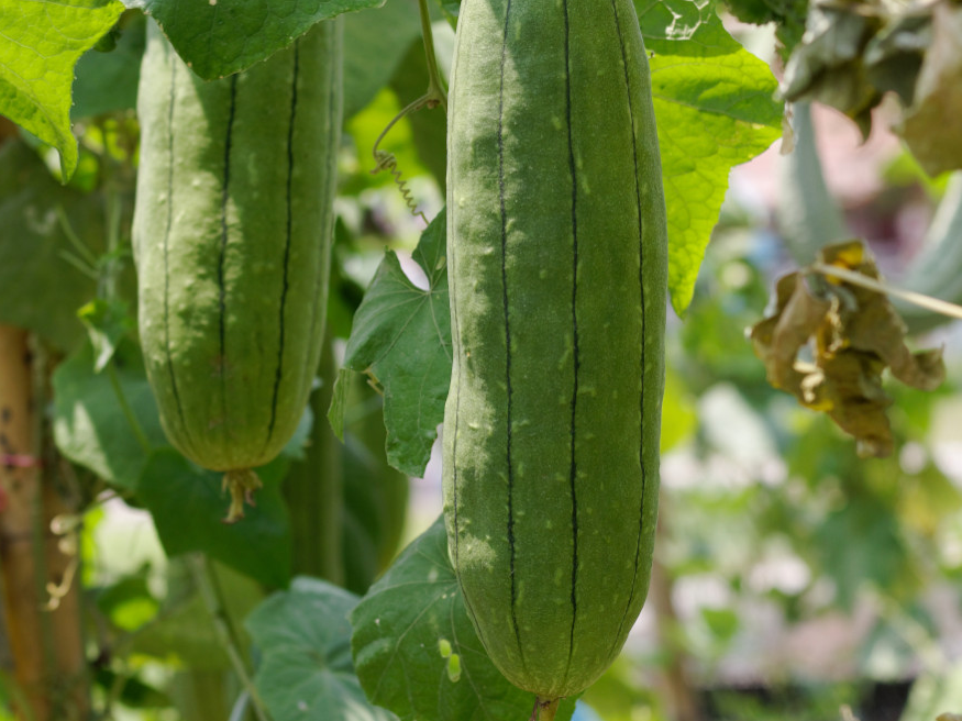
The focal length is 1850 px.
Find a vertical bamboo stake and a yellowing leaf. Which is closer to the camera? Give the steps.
Vertical bamboo stake: pixel (22, 501), depth ≈ 92.3 cm
Yellowing leaf: pixel (841, 348), depth ≈ 66.0 cm
Depths: 66.0 < 92.3
Closer: yellowing leaf
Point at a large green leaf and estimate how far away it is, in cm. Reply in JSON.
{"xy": [694, 90], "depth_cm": 68.0}
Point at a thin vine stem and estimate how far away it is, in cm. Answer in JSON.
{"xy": [240, 666], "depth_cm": 83.1}
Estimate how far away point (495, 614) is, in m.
0.555
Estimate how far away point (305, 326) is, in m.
0.673
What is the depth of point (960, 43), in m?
0.508
